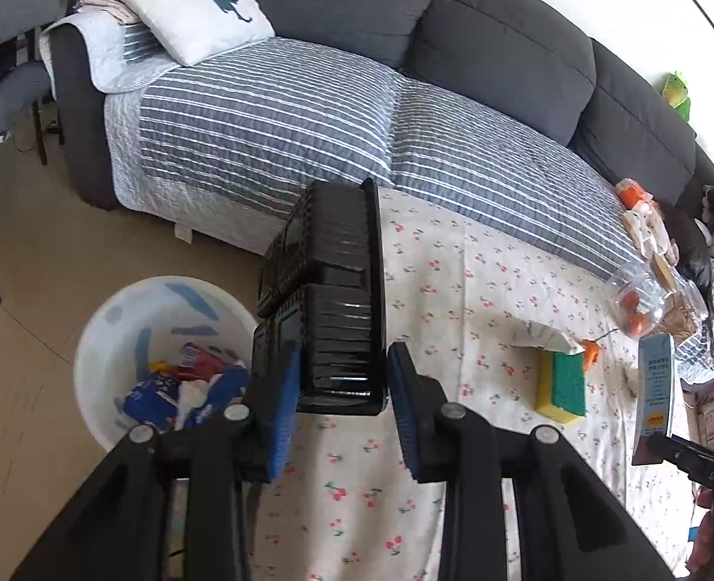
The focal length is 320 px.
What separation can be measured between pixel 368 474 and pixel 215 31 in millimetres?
735

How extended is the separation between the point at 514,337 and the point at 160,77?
67.2 cm

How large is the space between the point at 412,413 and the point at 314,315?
5.4 cm

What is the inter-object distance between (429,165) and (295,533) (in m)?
0.482

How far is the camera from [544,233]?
468mm

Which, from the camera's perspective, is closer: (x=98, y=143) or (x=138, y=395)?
(x=138, y=395)

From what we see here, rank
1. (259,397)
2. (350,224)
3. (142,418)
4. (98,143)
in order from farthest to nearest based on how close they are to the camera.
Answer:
(98,143) > (142,418) > (350,224) > (259,397)

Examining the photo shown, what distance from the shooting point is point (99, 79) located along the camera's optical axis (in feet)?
1.132

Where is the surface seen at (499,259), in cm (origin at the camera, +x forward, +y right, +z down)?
(41.6, 19.9, -4.1)

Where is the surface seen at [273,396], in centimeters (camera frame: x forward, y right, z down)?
(8.2, -2.2, 2.9)

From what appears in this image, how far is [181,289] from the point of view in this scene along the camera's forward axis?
11.02 inches

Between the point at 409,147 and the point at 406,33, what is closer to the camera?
the point at 409,147

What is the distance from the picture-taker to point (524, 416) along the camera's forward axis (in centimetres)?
28.7

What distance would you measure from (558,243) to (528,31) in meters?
0.679

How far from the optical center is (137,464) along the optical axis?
0.052m

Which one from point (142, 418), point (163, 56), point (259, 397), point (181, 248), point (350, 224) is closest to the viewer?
point (259, 397)

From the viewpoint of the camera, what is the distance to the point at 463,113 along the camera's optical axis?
63.0cm

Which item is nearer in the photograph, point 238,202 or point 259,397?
point 259,397

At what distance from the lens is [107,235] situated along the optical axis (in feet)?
2.004

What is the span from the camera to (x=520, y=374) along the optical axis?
12.49 inches

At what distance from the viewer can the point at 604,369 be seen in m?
0.358

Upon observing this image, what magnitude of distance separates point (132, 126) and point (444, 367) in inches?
24.18

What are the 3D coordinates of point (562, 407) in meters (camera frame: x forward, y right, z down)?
(0.271, 0.216, 0.125)
